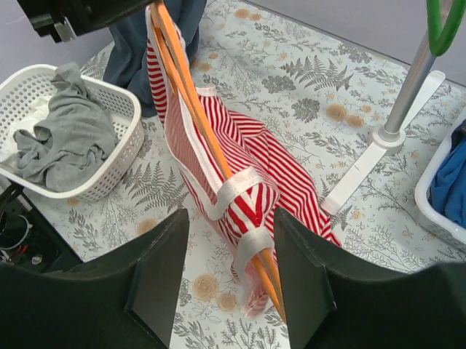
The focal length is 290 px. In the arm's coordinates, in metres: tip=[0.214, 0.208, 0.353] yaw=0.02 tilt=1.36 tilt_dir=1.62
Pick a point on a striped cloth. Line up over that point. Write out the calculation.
Striped cloth: at (231, 219)
Spot straight below the gripper: (237, 231)
Gap right in the picture: about -0.004 m
Gap up in the picture: about 0.007 m
Picture right, in the arm's axes = (cos(yaw), sin(yaw)) = (cos(0.02), sin(0.02)) = (1.000, 0.020)
Picture up, in the arm's axes = (-sin(yaw), cos(yaw)) = (-0.020, 1.000)
Move = gap right * picture right + gap up * picture up = -0.004 * (1.000, 0.020) + 0.007 * (-0.020, 1.000) = (-0.004, 0.007) m
Target = tip + move = (0.214, 0.208) + (-0.004, 0.007) = (0.210, 0.215) m
Length of the move = sqrt((-0.004)^2 + 0.007^2) = 0.008 m
Lined up already (within 0.02 m)? 0.008 < 0.02, so yes
